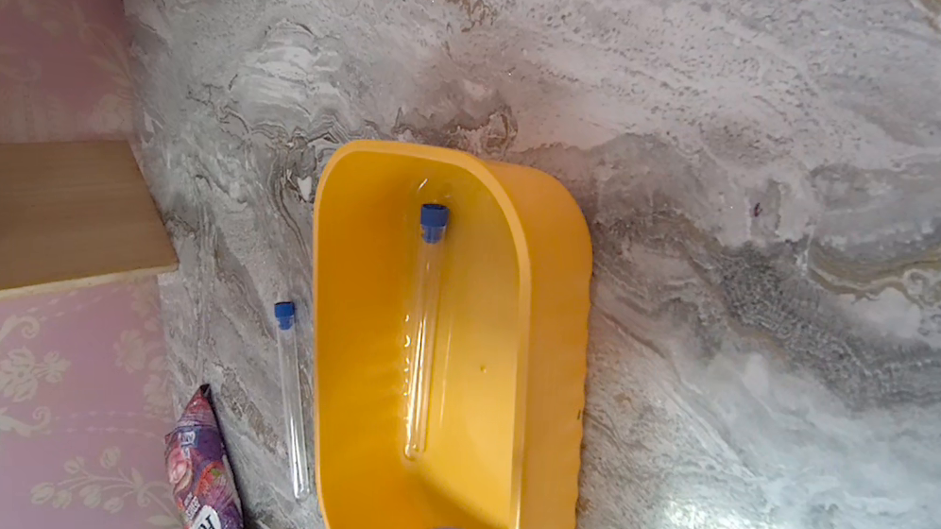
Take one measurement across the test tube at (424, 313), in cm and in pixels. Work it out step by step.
Physical span ≈ 16.2 cm
Endpoints: (411, 459), (435, 204)
Span in pixels = √((435 − 411)² + (459 − 204)²) = 256 px
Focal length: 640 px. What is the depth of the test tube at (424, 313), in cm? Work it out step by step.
Distance from the camera = focal length × physical span / span in pixels = 640 × 16.2 / 256 = 40.5 cm
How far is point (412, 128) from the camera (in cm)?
40.0
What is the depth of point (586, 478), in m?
0.33
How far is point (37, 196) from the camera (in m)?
0.70
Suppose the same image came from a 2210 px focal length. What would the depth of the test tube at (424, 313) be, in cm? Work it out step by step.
Distance from the camera = focal length × physical span / span in pixels = 2210 × 16.2 / 256 = 139.9 cm
